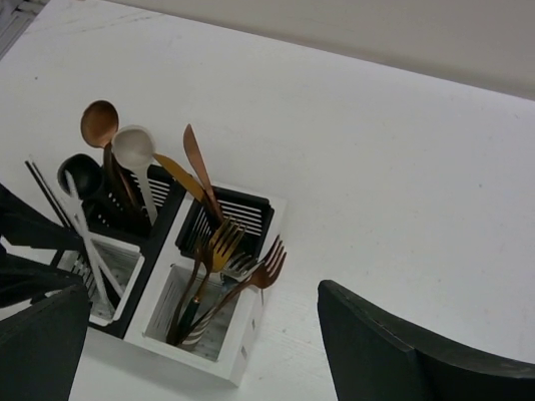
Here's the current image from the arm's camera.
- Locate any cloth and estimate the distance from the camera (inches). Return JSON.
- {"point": null, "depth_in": null}
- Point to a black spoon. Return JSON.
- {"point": [78, 175]}
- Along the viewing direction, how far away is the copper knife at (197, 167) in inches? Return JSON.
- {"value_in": 16.0}
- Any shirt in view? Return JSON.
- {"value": false}
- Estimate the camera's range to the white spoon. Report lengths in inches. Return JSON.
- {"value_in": 16.5}
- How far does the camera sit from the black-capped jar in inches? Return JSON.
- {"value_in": null}
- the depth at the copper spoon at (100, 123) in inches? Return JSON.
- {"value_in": 16.5}
